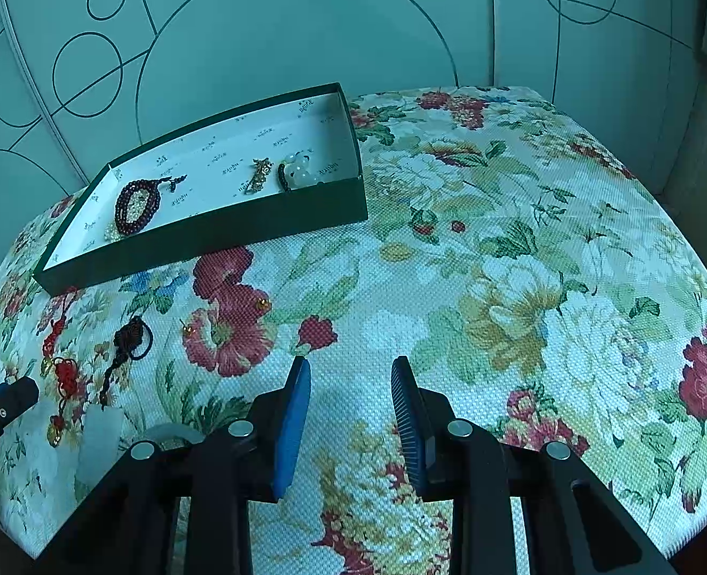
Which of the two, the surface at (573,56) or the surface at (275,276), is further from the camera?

the surface at (573,56)

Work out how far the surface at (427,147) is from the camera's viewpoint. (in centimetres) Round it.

27 centimeters

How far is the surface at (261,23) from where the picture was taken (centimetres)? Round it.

32 centimeters

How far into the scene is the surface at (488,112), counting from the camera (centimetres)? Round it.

31 centimeters

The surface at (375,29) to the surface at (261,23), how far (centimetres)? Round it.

15 centimeters

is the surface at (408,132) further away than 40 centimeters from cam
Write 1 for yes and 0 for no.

0

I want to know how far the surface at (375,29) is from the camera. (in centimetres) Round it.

34 centimeters

